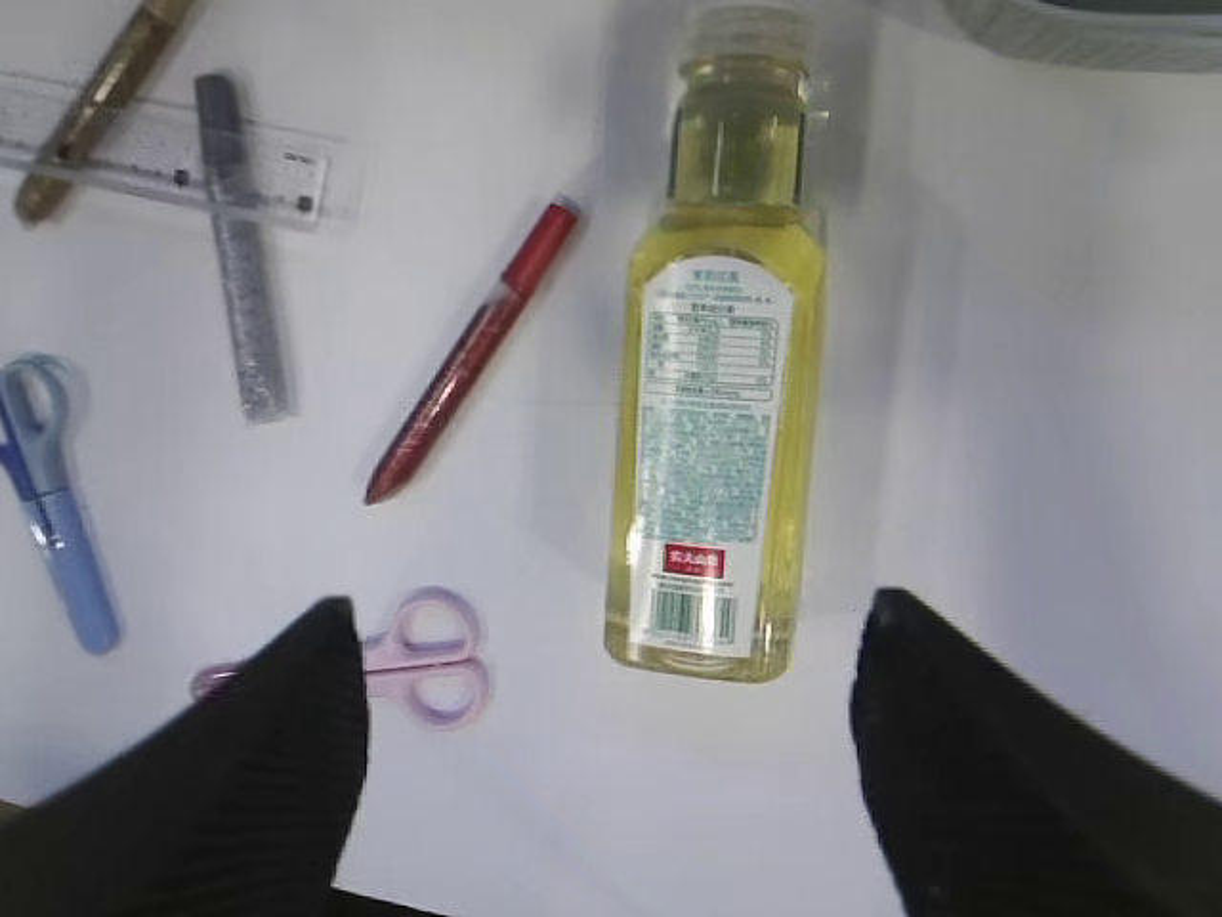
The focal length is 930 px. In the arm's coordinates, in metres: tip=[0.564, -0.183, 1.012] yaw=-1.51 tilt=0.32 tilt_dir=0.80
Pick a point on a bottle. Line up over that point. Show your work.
Bottle: pixel (722, 344)
Going straight down, the gripper lands at: (712, 412)
Offset right in the image ≈ 0.002 m
Offset up in the image ≈ 0.020 m
Image right, in the arm's axes = (cos(yaw), sin(yaw)) = (cos(-1.51), sin(-1.51)) = (0.061, -0.998)
Image up, in the arm's axes = (-sin(yaw), cos(yaw)) = (0.998, 0.061)
Move = offset right × image right + offset up × image up = 0.002 × (0.061, -0.998) + 0.020 × (0.998, 0.061) = (0.020, -0.001) m
Target = tip + move = (0.564, -0.183) + (0.020, -0.001) = (0.584, -0.184) m
Length of the move = √(0.020² + (-0.001)²) = 0.02002 m
Lined up already (within 0.02 m)? 0.02002 ≥ 0.02, so no
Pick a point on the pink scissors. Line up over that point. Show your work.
Pink scissors: pixel (405, 667)
Going straight down, the gripper lands at: (712, 412)
Offset right in the image ≈ -0.122 m
Offset up in the image ≈ -0.115 m
Image right, in the arm's axes = (cos(yaw), sin(yaw)) = (cos(-1.51), sin(-1.51)) = (0.061, -0.998)
Image up, in the arm's axes = (-sin(yaw), cos(yaw)) = (0.998, 0.061)
Move = offset right × image right + offset up × image up = -0.122 × (0.061, -0.998) + (-0.115) × (0.998, 0.061) = (-0.122, 0.115) m
Target = tip + move = (0.564, -0.183) + (-0.122, 0.115) = (0.442, -0.068) m
Length of the move = √((-0.122)² + 0.115²) = 0.168 m
Lined up already (within 0.02 m)? 0.168 ≥ 0.02, so no
